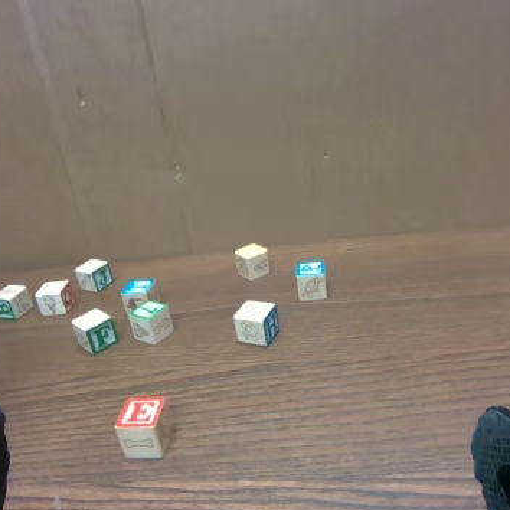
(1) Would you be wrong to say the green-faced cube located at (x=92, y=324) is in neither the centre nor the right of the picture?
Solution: no
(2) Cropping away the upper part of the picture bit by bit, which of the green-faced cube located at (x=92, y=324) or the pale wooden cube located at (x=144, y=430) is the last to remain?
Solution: the pale wooden cube
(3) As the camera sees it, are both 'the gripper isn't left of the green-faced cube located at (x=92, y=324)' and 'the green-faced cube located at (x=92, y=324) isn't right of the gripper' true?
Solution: yes
